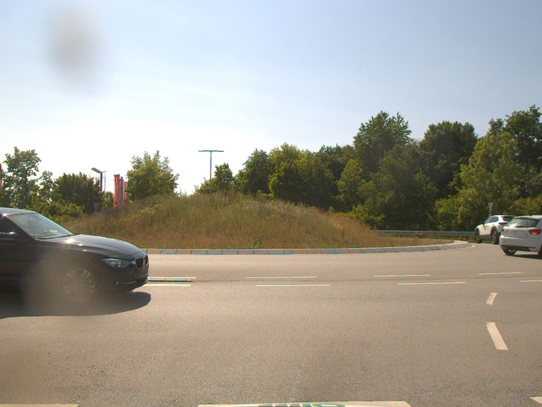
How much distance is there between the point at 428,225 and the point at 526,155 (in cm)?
2130

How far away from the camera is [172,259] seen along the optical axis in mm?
16011

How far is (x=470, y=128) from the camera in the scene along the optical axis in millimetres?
68402

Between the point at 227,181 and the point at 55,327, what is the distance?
72463 millimetres

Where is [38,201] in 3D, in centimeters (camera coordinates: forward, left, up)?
(5296, 2254, 13)

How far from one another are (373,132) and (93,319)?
2704 inches

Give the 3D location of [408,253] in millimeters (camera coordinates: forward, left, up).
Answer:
(18880, -4727, -1631)

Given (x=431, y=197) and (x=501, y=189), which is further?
(x=431, y=197)

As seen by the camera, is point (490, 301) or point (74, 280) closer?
point (74, 280)

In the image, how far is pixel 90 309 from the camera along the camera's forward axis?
8085mm

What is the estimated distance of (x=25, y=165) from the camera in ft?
199

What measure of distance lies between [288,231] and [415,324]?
17.4m

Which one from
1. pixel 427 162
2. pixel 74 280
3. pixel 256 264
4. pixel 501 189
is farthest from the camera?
pixel 427 162

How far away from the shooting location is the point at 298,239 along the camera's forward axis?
79.1 ft

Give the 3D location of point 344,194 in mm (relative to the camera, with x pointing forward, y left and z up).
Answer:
(68618, -9197, 1120)

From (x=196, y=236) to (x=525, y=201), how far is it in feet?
116

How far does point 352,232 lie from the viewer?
83.7 feet

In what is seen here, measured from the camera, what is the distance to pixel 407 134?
76.7 metres

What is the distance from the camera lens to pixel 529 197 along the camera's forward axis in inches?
1903

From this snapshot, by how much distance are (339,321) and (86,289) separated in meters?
3.80

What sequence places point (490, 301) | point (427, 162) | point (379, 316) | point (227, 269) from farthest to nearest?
point (427, 162), point (227, 269), point (490, 301), point (379, 316)

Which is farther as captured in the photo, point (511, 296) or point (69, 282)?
point (511, 296)

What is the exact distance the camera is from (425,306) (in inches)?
334
